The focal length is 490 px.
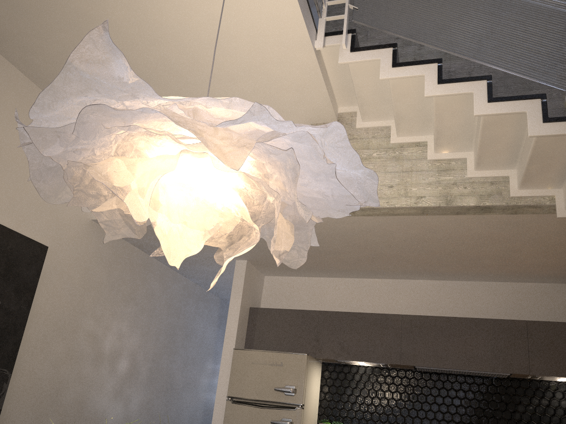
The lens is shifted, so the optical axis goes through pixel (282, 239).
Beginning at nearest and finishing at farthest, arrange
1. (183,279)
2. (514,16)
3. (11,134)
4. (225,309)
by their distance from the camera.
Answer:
(514,16) < (11,134) < (183,279) < (225,309)

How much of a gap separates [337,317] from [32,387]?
3032 millimetres

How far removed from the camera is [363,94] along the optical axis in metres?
3.82

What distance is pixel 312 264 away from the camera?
555 cm

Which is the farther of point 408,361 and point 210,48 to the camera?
point 408,361

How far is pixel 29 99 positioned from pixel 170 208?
356 centimetres

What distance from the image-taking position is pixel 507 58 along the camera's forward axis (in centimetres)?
302

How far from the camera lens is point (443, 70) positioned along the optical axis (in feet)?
13.6

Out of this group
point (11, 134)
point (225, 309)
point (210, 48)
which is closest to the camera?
point (210, 48)

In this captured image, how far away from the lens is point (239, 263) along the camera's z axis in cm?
568

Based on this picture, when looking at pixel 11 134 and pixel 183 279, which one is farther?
pixel 183 279

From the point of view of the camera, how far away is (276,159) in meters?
1.42

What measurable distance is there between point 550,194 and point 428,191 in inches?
33.1

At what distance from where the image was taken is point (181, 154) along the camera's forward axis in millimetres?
1402

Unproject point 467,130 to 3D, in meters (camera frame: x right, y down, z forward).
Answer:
(1.34, -0.79, 3.54)

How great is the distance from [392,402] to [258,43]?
152 inches

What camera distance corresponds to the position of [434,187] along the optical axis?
3.81 m

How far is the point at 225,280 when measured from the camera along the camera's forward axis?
6.66 metres

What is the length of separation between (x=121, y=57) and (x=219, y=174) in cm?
45

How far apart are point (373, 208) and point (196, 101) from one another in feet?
8.75

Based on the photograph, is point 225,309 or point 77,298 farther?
point 225,309

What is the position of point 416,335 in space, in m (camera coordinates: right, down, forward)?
(1.39, 1.01, 5.10)

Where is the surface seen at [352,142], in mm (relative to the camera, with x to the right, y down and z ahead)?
(594, -823, 4159)
